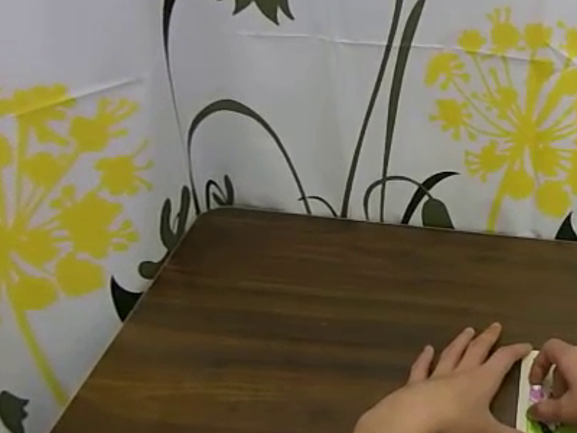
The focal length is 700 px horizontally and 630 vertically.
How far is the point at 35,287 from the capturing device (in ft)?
2.406

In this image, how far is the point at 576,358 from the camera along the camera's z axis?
1.783ft

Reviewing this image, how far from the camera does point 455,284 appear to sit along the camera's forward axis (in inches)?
29.15

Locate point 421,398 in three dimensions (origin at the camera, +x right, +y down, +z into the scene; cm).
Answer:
(9.4, 15.1, 52.6)

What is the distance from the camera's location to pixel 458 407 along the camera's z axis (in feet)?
1.740

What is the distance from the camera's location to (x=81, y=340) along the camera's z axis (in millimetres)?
779

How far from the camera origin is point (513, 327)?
68.2 cm

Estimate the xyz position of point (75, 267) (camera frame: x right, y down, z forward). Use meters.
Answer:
(-0.180, 0.052, 0.752)

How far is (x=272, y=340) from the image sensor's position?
2.378 feet

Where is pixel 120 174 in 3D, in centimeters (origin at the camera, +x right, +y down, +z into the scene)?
(-14.0, -4.2, 73.3)

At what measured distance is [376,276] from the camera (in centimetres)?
77.1

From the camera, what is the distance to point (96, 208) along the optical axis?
73.8 centimetres
